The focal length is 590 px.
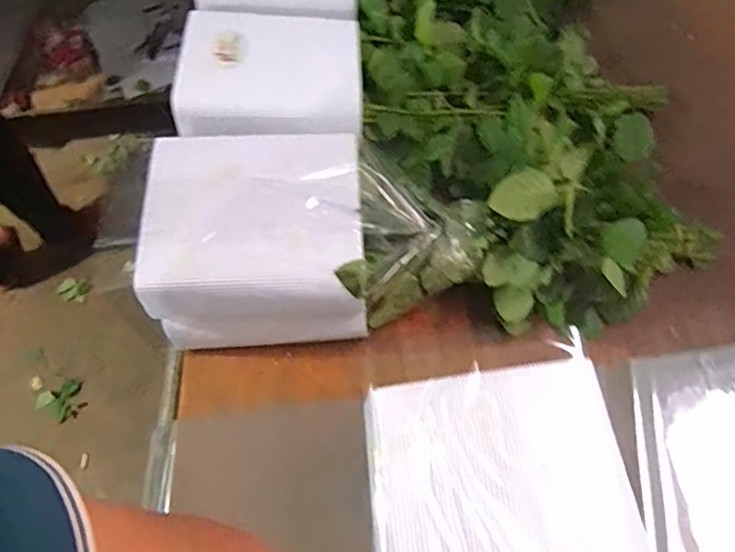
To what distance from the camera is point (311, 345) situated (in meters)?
0.652

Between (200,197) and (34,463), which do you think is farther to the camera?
(200,197)

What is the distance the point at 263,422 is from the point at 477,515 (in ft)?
0.903

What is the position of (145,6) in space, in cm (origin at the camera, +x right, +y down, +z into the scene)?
(-62.3, -75.7, 168.6)

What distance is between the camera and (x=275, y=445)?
61.7 cm

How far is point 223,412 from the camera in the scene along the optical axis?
625 mm

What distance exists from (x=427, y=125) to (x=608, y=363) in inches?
13.85

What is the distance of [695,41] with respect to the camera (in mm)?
841

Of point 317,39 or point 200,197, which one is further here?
point 317,39

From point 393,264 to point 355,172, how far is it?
0.106m

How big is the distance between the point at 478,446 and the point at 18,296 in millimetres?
1446

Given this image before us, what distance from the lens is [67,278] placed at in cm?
151.7

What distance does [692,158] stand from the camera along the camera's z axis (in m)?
0.760

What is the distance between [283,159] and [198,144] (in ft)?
0.295

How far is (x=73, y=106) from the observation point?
1.576 metres

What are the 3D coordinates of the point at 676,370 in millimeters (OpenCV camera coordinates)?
(324, 99, 600)

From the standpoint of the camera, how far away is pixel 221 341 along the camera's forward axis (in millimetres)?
643

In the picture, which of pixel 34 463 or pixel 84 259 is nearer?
pixel 34 463

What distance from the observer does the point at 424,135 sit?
2.378 feet

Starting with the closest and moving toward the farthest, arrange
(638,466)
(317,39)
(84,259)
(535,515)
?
(535,515), (638,466), (317,39), (84,259)

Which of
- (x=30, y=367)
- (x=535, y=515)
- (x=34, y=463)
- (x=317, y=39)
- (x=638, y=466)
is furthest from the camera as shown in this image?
(x=30, y=367)

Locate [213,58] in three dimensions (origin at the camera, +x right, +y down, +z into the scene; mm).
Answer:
(-177, -251, 690)

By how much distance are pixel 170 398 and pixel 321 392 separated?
0.163m
